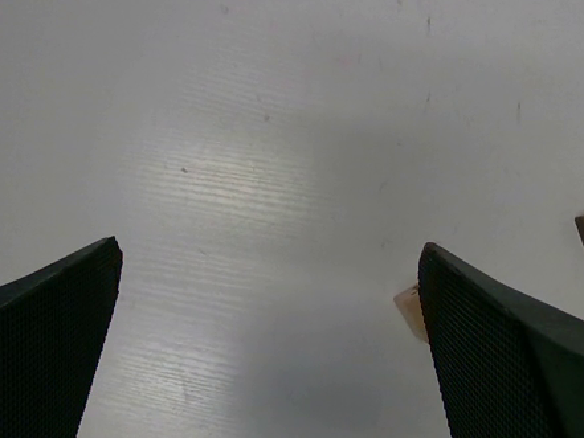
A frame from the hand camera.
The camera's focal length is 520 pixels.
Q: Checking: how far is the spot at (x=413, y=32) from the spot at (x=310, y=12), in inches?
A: 2.9 in
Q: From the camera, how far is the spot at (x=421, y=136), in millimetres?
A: 352 mm
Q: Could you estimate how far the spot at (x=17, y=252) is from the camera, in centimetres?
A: 33.7 cm
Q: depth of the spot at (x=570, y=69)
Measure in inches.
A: 14.1 in
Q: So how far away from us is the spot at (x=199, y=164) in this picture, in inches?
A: 13.6 in
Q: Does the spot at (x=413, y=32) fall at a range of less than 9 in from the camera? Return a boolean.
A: false
